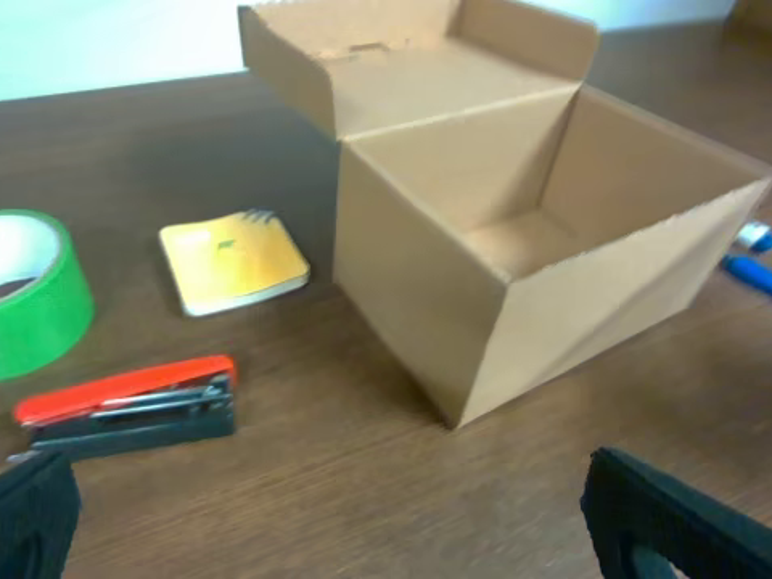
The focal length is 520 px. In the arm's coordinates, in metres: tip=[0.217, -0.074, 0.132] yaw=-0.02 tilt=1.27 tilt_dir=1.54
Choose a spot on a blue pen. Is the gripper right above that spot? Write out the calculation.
Blue pen: at (742, 266)
Where the gripper would land: below the image
Gap right in the image ~ 0.293 m
Gap up in the image ~ 0.234 m
Image right, in the arm's axes = (cos(yaw), sin(yaw)) = (cos(-0.02), sin(-0.02)) = (1.000, -0.020)
Image up, in the arm's axes = (-sin(yaw), cos(yaw)) = (0.020, 1.000)
Move = gap right * image right + gap up * image up = 0.293 * (1.000, -0.020) + 0.234 * (0.020, 1.000) = (0.298, 0.228) m
New position = tip + move = (0.217, -0.074) + (0.298, 0.228) = (0.515, 0.154) m
Distance to move = sqrt(0.298**2 + 0.228**2) = 0.375 m
Lined up (within 0.02 m)? 0.375 >= 0.02, so no
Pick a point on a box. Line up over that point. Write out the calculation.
Box: at (541, 214)
Where the gripper would land: below the image
Gap right in the image ~ 0.167 m
Gap up in the image ~ 0.296 m
Image right, in the arm's axes = (cos(yaw), sin(yaw)) = (cos(-0.02), sin(-0.02)) = (1.000, -0.020)
Image up, in the arm's axes = (-sin(yaw), cos(yaw)) = (0.020, 1.000)
Move = gap right * image right + gap up * image up = 0.167 * (1.000, -0.020) + 0.296 * (0.020, 1.000) = (0.173, 0.293) m
New position = tip + move = (0.217, -0.074) + (0.173, 0.293) = (0.390, 0.219) m
Distance to move = sqrt(0.173**2 + 0.293**2) = 0.340 m
Lined up already (within 0.02 m)? 0.340 >= 0.02, so no
